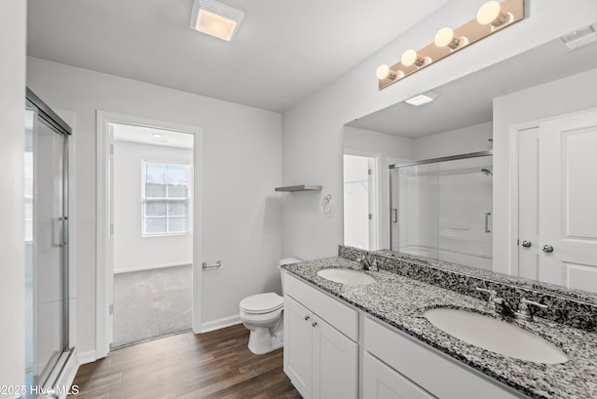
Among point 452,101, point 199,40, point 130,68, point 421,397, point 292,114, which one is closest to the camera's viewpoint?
point 421,397

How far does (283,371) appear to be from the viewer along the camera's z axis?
1889 mm

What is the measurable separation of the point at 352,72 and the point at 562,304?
1.88m

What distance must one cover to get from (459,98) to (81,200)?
278 cm

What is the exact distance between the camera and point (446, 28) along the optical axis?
1.29 metres

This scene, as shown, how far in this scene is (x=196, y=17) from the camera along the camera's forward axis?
1469 millimetres

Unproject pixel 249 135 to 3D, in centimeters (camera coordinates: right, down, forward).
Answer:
(-55, -72, 287)

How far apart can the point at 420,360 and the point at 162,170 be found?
16.6 ft

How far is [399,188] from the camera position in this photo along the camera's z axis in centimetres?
166

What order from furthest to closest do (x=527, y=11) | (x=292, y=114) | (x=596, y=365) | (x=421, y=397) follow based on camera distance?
(x=292, y=114) → (x=527, y=11) → (x=421, y=397) → (x=596, y=365)

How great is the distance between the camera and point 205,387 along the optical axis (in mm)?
1764

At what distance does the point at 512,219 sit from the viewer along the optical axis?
1120 mm

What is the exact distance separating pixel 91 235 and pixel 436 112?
2708 mm

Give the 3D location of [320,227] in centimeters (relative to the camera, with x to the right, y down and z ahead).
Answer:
(21, 27, 240)

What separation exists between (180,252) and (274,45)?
432 centimetres

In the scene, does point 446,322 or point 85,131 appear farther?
point 85,131

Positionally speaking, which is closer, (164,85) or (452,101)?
(452,101)

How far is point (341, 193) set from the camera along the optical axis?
215 centimetres

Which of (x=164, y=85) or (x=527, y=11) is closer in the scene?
(x=527, y=11)

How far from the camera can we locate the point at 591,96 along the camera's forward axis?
91cm

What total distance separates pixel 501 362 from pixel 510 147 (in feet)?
2.91

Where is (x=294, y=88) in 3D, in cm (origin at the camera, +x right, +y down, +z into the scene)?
(-4, -105, 240)

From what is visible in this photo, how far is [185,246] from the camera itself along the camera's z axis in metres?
4.96
